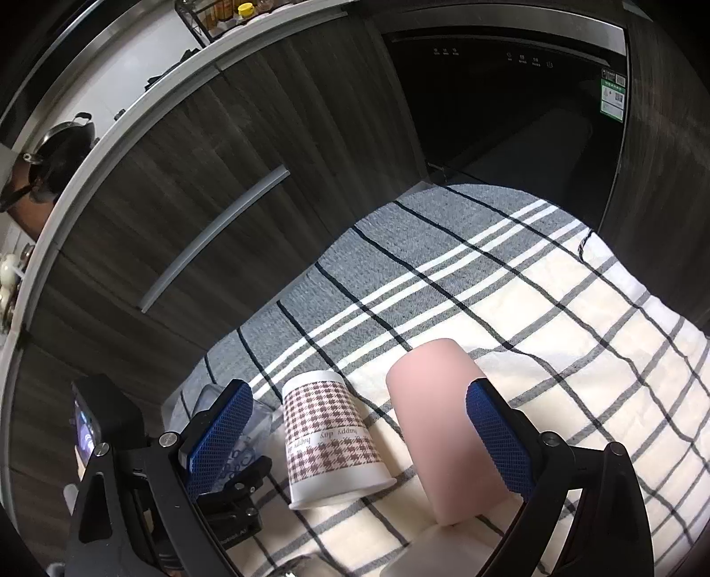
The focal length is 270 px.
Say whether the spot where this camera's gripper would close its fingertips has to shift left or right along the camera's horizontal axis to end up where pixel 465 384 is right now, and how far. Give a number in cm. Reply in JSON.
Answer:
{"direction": "right", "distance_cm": 5.9}

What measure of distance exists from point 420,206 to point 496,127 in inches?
16.00

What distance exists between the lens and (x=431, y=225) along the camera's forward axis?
28.0 cm

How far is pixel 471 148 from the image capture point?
593 mm

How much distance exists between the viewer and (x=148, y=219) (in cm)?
49.9

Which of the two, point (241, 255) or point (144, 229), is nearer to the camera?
point (144, 229)

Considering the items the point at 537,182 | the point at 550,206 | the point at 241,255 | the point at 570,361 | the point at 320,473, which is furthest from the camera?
the point at 241,255

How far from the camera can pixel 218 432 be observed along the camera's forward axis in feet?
0.255

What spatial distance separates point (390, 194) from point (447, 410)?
2.831 ft

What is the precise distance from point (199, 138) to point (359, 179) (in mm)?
485

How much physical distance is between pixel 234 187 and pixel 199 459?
2.252ft

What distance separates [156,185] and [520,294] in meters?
0.721

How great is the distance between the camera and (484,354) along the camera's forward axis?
195 millimetres

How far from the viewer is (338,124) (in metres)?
0.622

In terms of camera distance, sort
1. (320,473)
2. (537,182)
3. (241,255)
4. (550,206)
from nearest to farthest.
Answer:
(320,473), (550,206), (537,182), (241,255)

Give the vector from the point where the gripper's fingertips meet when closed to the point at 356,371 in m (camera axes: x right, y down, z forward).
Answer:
(-0.003, 0.020, 0.103)

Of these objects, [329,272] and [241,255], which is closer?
[329,272]

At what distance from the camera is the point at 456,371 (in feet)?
0.488

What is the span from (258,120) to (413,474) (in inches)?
28.31

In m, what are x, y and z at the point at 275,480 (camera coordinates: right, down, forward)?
(-0.077, 0.162, 0.206)

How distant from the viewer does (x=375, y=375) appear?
0.735 feet

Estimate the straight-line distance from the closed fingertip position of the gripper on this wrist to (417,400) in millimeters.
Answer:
41

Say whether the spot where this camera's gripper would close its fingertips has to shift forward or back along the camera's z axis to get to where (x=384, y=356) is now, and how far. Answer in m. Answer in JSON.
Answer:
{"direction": "forward", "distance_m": 0.101}

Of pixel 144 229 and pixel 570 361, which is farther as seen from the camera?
pixel 144 229

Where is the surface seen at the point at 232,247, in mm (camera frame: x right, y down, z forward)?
(-354, -163, 694)

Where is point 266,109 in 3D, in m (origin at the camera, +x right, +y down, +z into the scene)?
(-0.223, -0.468, 0.501)

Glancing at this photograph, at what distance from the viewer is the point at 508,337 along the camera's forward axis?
0.197 m
